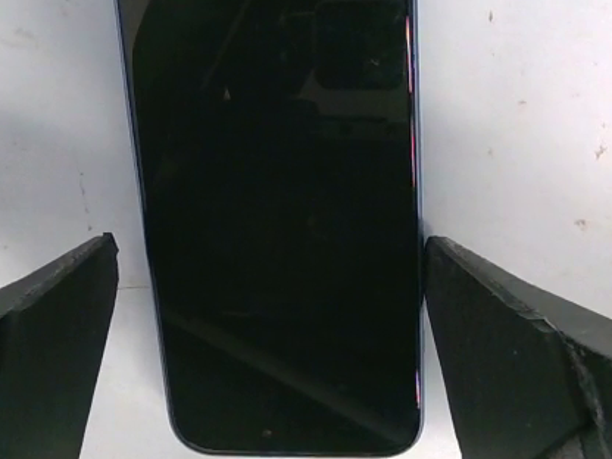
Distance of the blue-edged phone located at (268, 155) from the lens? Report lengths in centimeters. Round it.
14
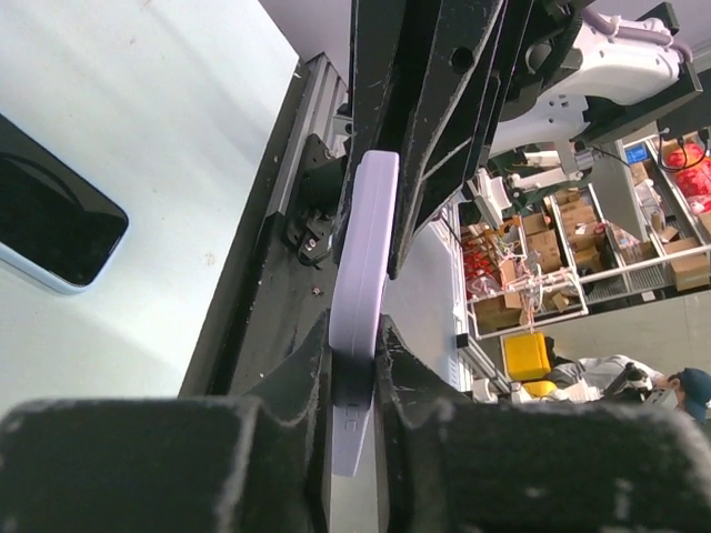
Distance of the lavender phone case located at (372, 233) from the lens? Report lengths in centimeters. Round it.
13
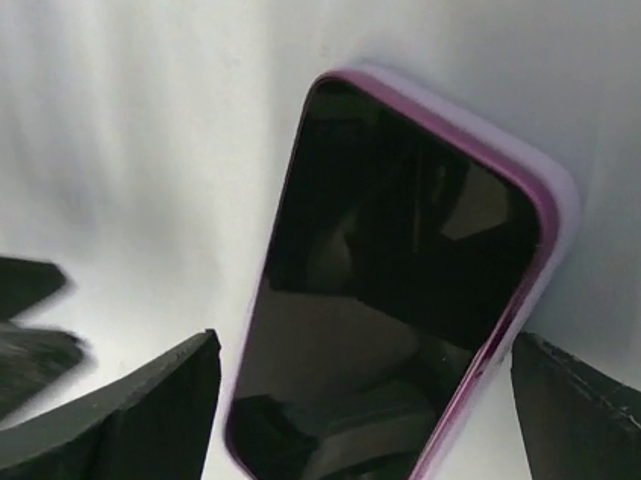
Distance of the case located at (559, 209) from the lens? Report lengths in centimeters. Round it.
13
